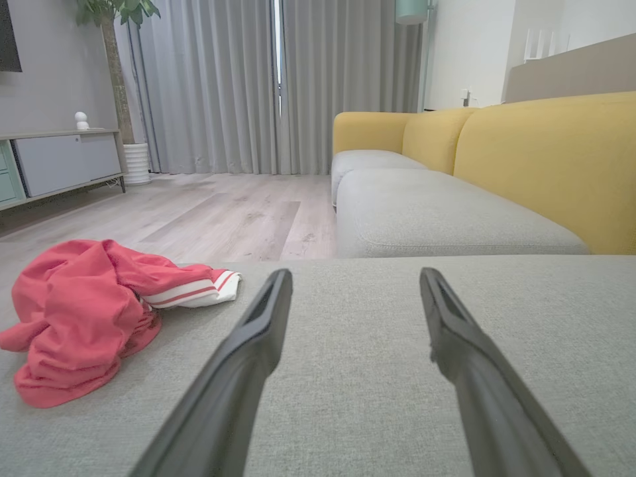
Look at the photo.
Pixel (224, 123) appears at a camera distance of 3.68 m.
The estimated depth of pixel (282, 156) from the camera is 3.76 m.
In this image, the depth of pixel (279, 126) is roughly 3.67 m.
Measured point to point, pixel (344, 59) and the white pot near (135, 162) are 2.27 m apart.
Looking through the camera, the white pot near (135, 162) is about 3.04 m away.
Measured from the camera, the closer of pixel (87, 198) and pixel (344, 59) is pixel (87, 198).
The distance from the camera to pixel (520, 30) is 1.61 m.
